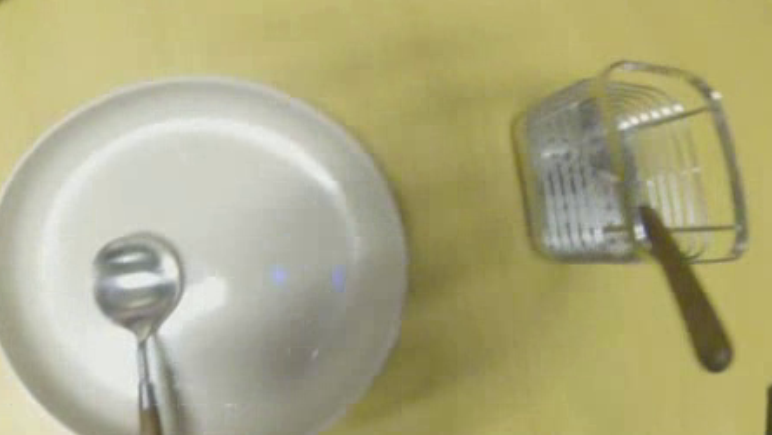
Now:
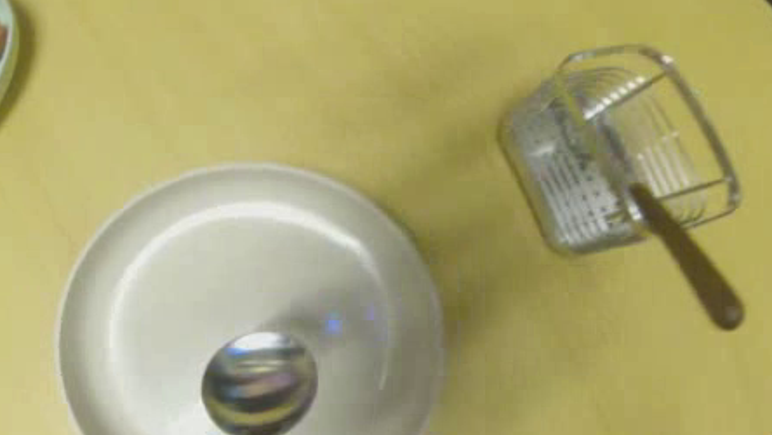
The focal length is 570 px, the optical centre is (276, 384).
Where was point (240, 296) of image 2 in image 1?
[197, 215]
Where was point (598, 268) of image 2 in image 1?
[580, 280]
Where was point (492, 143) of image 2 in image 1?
[504, 130]
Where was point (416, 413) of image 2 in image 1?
[351, 378]
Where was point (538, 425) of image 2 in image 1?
[471, 419]
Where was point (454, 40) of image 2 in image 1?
[499, 21]
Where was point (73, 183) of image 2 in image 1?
[59, 70]
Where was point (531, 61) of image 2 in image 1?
[569, 61]
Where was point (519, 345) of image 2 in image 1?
[473, 332]
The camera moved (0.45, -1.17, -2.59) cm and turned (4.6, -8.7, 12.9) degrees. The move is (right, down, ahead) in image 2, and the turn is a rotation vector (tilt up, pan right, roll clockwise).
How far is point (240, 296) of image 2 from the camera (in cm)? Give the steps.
In image 1: (197, 215)
Lens distortion: too large to triangulate
Depth ~ 31.0 cm
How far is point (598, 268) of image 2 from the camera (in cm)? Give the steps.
In image 1: (580, 280)
Lens distortion: too large to triangulate
Depth ~ 29.2 cm
